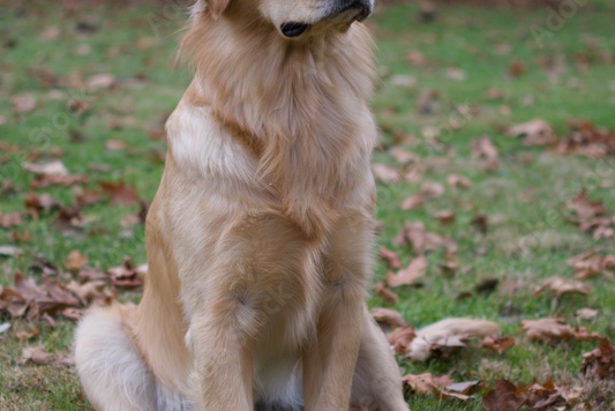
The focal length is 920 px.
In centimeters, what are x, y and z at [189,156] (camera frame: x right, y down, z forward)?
(-37, -15, 287)

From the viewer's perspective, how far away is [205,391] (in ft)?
9.04

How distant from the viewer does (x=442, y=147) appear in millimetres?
7102

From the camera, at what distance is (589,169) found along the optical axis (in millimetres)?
6505

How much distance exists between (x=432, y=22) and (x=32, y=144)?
7.77m

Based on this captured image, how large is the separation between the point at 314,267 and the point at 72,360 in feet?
4.51

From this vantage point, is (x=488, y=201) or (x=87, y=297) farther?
(x=488, y=201)

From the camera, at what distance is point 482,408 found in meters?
3.42

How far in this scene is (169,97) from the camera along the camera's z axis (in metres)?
8.41

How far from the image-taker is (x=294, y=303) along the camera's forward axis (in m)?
2.80

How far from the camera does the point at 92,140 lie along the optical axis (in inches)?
273

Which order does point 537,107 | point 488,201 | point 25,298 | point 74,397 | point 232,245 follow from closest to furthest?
1. point 232,245
2. point 74,397
3. point 25,298
4. point 488,201
5. point 537,107

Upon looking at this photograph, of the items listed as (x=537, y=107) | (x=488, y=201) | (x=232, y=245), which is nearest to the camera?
(x=232, y=245)

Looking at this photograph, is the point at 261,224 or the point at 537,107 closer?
the point at 261,224

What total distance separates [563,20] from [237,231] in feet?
40.1

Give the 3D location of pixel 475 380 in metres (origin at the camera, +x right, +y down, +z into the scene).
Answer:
(0.65, 0.68, 3.58)

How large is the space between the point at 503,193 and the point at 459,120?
201 centimetres

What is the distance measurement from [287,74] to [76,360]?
128 centimetres

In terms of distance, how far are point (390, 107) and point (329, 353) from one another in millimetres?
5619

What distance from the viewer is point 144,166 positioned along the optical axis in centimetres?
636

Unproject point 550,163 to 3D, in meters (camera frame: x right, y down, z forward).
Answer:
(1.75, -0.30, 6.67)

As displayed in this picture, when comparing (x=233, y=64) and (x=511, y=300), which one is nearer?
(x=233, y=64)

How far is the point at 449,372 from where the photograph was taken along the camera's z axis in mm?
3688
